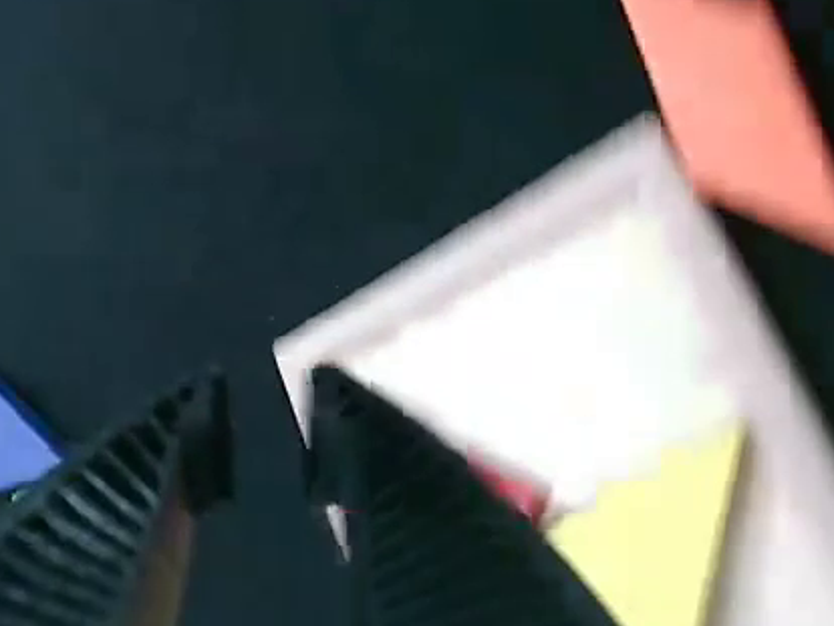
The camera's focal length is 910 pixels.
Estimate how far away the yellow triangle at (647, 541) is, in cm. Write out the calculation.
Real span ≈ 3.6 cm
Edge pixels: (559, 522), (718, 557)
Apparent span = √((718 - 559)² + (557 - 522)²) = 163 px
Distance = focal length · real span / apparent span = 910 · 3.6 / 163 = 20.1 cm
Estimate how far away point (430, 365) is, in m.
0.24
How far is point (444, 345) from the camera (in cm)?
24.0
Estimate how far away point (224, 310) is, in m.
0.29
